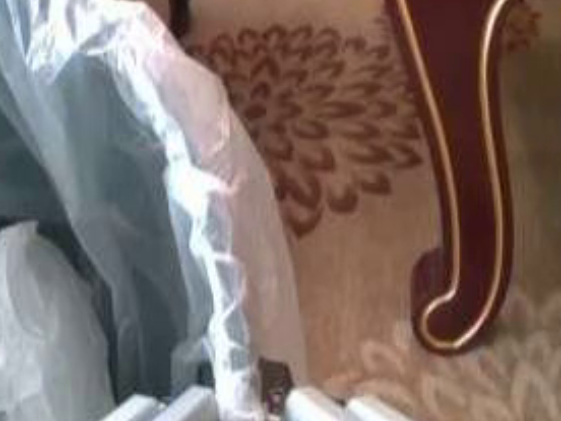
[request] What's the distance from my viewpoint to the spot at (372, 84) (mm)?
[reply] 1147 mm
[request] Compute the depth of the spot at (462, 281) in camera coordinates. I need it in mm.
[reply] 689 mm
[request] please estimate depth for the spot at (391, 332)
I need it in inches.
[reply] 29.6 in
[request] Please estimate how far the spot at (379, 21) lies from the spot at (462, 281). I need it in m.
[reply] 0.705 m
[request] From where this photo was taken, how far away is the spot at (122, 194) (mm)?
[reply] 220 mm
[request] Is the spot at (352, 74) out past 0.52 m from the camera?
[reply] Yes
